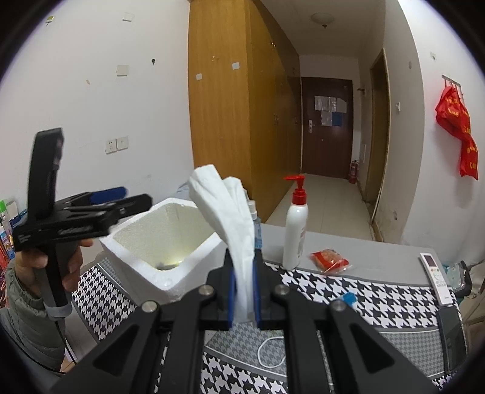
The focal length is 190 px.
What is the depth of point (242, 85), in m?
1.193
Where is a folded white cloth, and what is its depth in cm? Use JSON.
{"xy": [230, 208], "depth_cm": 12.0}
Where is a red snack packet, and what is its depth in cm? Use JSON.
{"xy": [329, 257], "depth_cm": 36.8}
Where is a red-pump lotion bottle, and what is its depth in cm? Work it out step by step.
Position in the image: (295, 227)
Edges: (285, 221), (307, 222)
Apparent size = sqrt((307 - 285)^2 + (222 - 221)^2) = 22 px
True size: about 4.2 cm
Depth = focal length * true size / apparent size = 190 * 4.2 / 22 = 36.3 cm
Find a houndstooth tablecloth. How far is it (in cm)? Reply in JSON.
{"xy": [364, 290], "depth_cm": 29.1}
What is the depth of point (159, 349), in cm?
5.3
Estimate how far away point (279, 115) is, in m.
1.962
